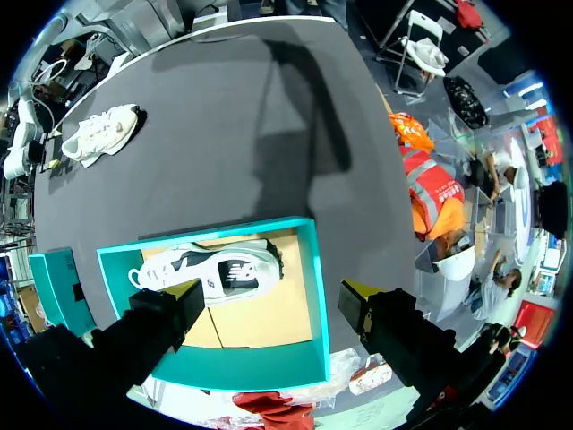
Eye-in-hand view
Compute the depth of the surface at (161,104) in camera coordinates.
356 millimeters
Which is the more distant of the shoebox at (321,296) and the surface at (163,124)?
the surface at (163,124)
Distance between the surface at (161,104) and the shoebox at (321,296) please
541 millimeters
How far back from the lens is the surface at (286,87)?
364 millimeters
Please give distance of the surface at (338,265) from the surface at (163,124).
514 millimeters
